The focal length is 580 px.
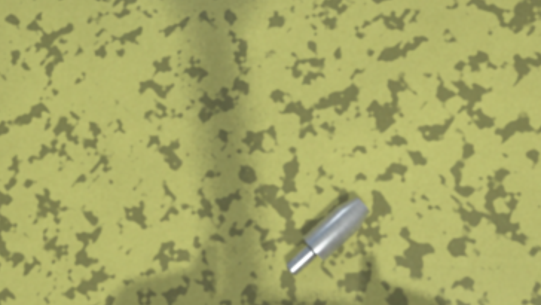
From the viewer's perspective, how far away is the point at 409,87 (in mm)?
216

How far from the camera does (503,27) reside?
21.6 cm

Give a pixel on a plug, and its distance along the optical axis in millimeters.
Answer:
[330, 234], 196 millimeters

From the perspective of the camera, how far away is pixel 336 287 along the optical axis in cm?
20.2

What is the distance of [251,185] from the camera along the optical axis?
0.707ft

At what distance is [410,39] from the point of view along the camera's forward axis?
220mm

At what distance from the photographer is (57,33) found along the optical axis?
243 millimetres

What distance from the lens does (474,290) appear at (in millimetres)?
196
